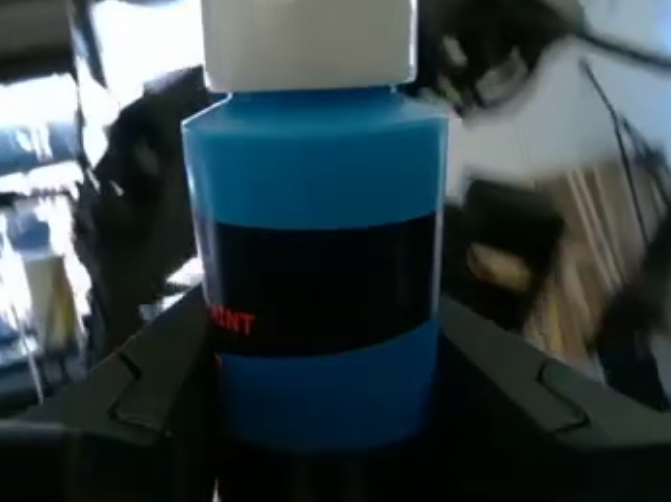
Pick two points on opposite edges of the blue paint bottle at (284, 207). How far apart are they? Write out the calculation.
Actual span ≈ 3.1 cm
Edge pixels: (194, 207), (441, 207)
Apparent span = 441 − 194 = 247 px
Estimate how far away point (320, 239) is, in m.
0.073
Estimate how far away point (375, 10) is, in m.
0.073
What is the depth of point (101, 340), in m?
0.535
